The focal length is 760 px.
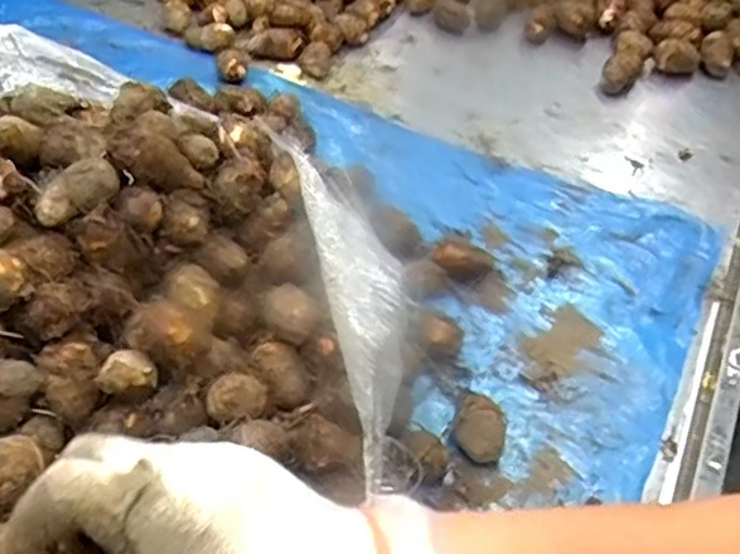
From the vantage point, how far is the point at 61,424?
438 millimetres

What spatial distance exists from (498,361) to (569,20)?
48.3 cm

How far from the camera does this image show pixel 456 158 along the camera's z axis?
81.7cm

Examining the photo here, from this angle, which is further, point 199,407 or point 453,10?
point 453,10

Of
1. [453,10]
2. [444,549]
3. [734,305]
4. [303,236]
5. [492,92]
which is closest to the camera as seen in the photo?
[444,549]

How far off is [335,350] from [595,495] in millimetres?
241

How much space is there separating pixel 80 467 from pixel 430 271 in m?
0.476

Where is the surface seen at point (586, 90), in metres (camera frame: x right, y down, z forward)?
(0.248, -0.215, 0.883)

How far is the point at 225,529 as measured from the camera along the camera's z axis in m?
0.253

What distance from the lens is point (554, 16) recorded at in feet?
3.079

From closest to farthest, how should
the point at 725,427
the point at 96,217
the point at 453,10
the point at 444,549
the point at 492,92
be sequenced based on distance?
the point at 444,549, the point at 96,217, the point at 725,427, the point at 492,92, the point at 453,10

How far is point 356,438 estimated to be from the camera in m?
0.499

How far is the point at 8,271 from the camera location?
1.369ft

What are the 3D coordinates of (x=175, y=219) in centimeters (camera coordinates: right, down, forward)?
(-13.7, -4.0, 52.8)

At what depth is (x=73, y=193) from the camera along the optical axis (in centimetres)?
47.3

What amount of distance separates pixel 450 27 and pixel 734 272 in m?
0.463

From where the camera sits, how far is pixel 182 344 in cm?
46.8

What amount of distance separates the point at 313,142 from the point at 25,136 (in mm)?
377

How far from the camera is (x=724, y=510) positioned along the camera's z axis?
0.366 m

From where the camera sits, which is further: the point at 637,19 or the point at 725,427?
the point at 637,19

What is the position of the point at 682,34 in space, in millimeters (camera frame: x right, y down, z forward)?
(355, -276, 880)

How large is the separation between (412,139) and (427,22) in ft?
0.700

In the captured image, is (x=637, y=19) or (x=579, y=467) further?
(x=637, y=19)
